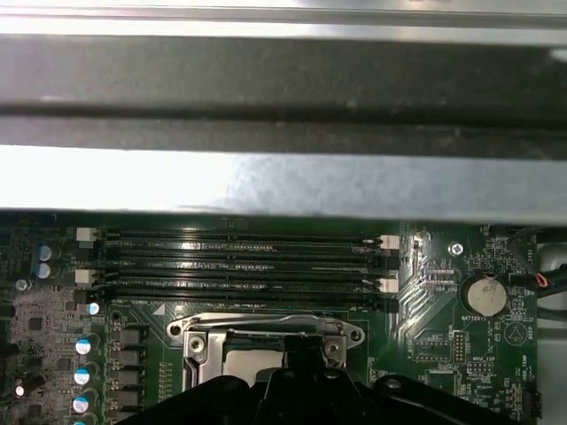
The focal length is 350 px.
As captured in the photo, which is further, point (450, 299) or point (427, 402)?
point (450, 299)

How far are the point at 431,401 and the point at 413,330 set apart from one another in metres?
0.090

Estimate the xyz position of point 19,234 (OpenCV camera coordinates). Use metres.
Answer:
(-0.139, 0.009, 0.185)

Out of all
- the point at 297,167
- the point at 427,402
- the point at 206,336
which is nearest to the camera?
the point at 297,167

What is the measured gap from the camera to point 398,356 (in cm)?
18.2

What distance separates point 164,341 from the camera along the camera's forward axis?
183 mm

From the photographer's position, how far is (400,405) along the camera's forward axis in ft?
0.327

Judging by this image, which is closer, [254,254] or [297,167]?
[297,167]

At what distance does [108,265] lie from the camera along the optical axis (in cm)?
17.9

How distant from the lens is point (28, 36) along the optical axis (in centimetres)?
3.6

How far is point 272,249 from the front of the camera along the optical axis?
0.183 metres

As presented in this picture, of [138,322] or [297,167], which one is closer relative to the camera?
[297,167]

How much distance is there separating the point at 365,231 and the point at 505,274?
0.256 feet

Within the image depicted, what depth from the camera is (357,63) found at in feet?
0.117

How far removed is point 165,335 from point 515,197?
0.181 meters

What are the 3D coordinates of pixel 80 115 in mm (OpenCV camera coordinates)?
(-21, -11, 37)

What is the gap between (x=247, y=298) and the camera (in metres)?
0.182

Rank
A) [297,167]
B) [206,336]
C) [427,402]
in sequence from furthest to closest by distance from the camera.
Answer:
[206,336] > [427,402] > [297,167]

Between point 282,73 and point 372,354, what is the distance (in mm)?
177

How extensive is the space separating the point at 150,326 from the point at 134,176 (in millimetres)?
167

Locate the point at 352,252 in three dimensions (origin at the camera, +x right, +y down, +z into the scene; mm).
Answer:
(37, 19, 182)

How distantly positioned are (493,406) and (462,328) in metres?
0.043

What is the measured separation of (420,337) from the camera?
183 mm
